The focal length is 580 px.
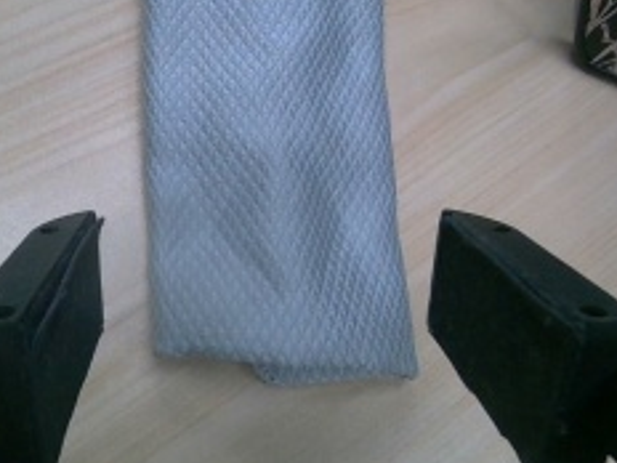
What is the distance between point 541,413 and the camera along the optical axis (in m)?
0.08

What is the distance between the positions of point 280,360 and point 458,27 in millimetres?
139

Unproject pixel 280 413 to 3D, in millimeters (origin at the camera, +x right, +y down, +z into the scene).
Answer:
(-8, 48, 154)

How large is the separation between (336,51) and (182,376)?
0.10 m

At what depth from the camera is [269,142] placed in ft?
0.50

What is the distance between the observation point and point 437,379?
0.566 ft

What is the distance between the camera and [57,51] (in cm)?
15.7

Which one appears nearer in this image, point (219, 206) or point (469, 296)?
point (469, 296)

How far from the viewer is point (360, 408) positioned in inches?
6.37

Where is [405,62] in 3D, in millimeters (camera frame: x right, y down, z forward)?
(31, -57, 199)

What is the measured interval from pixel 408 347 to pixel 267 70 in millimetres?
83

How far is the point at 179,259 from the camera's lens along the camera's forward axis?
145 mm

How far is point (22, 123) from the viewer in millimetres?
148

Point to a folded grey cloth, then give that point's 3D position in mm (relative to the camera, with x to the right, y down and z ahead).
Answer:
(269, 163), at (-10, -18, 150)

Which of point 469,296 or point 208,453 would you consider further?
point 208,453

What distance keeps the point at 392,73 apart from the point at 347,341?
9.6 cm

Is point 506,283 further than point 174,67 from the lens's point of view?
No

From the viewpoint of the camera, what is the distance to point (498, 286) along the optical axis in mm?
89
